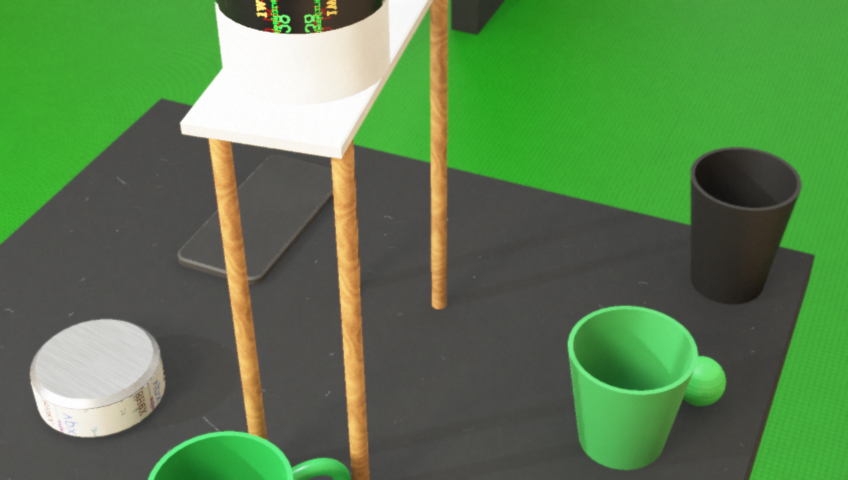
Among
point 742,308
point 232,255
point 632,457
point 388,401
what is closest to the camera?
point 232,255

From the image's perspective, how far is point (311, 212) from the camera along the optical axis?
1.019 m

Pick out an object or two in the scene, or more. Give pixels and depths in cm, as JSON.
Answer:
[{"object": "ball", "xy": [705, 383], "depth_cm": 83.8}]

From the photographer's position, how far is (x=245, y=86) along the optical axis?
2.116 feet

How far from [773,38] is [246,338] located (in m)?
2.411

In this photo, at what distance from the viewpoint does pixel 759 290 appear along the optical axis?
940 mm

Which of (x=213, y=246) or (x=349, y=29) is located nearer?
(x=349, y=29)

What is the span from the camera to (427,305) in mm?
942

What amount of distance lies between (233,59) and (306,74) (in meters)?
0.041

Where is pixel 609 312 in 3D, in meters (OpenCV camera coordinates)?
(0.118, 0.046, 0.816)

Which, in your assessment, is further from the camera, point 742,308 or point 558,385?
point 742,308

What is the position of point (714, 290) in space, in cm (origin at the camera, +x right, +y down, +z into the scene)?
(21.3, 3.7, 93.6)

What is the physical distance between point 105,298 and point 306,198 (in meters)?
0.181

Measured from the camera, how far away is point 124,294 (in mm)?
955

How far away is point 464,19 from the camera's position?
292.3cm

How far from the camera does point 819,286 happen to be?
7.330ft

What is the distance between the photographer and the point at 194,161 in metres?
1.090

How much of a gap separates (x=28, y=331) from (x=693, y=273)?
0.488 metres
